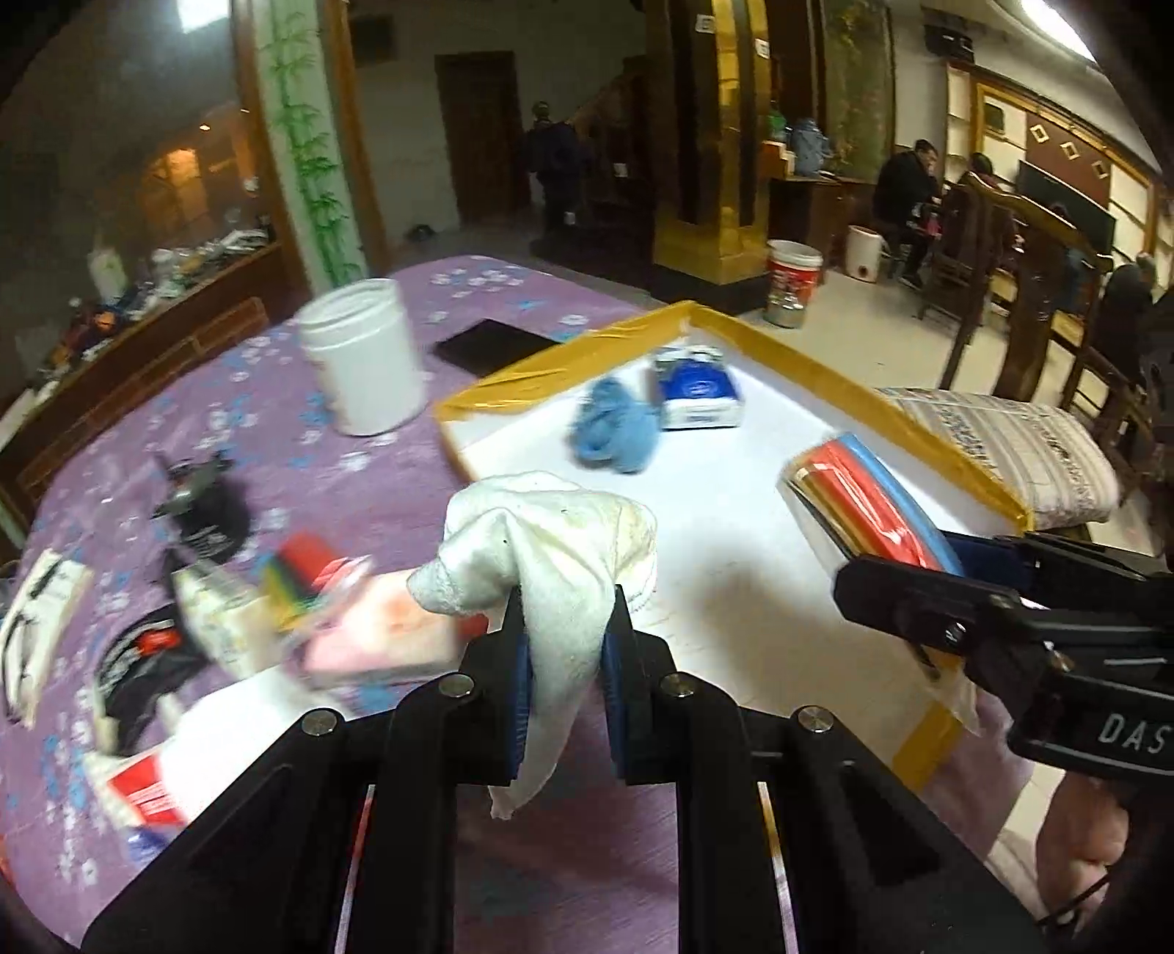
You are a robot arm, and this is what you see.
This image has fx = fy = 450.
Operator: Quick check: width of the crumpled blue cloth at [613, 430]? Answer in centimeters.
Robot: I'd estimate 4.9 centimeters.
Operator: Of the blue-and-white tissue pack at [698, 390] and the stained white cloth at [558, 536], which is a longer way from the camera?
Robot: It's the blue-and-white tissue pack.
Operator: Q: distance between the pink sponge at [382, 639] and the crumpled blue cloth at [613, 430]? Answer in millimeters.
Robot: approx 157 millimeters
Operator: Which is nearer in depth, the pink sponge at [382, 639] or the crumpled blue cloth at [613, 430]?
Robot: The pink sponge is closest.
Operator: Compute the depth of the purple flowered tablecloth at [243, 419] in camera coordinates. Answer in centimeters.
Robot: Around 35.9 centimeters.
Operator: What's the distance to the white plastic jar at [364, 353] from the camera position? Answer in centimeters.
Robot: Roughly 27.1 centimeters.
